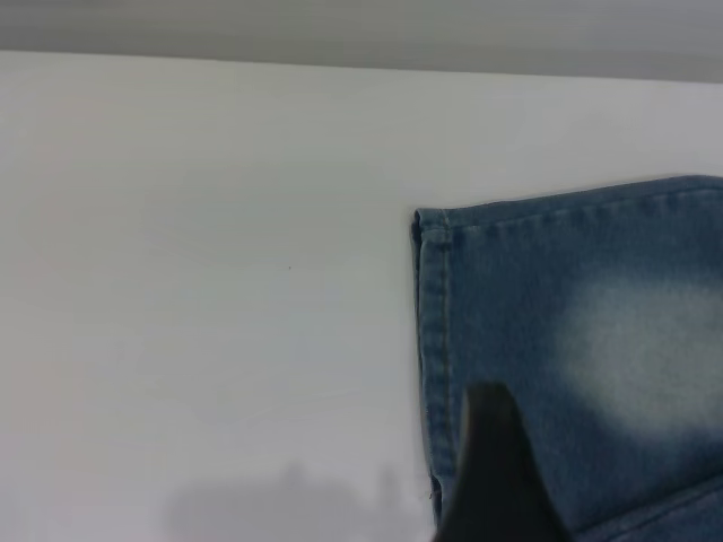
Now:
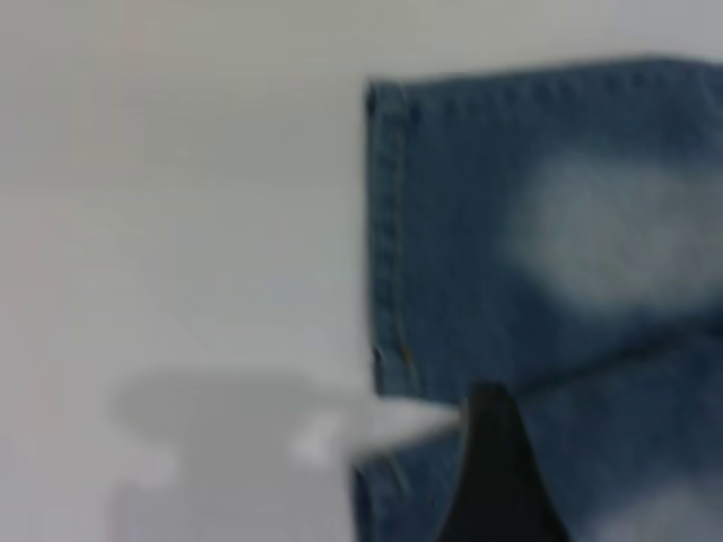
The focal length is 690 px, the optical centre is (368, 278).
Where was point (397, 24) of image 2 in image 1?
[436, 157]
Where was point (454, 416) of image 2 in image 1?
out of view
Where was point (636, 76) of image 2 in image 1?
[669, 198]
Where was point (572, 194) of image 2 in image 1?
[616, 315]
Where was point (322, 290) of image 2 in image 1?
[375, 418]
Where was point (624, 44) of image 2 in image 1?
[654, 168]
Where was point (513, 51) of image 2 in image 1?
[548, 178]
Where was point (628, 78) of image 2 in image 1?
[662, 201]
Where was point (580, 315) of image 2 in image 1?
[635, 439]
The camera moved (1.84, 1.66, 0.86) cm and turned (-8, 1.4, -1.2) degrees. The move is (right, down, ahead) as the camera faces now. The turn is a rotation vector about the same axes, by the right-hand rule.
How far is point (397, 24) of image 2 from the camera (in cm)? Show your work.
Match in image 1: (436, 157)
Lens distortion: small
With the camera's turn undone = (436, 157) rotated by (8, -1.4, 1.2) degrees = (425, 56)
Disparity in y = 56 - 24 = 32 px
Pixels from centre = 56 - 278 = -222 px
Depth = (focal length * move down - pixels from centre * move ahead) / disparity = (690 * 1.66 - (-222) * 0.86) / 32 = (1145.4 - (-190.92)) / 32 = 1336.32 / 32 = 41.8 cm
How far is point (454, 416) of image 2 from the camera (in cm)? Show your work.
Match in image 1: out of view, so can't triangulate
Depth ≈ 36.9 cm
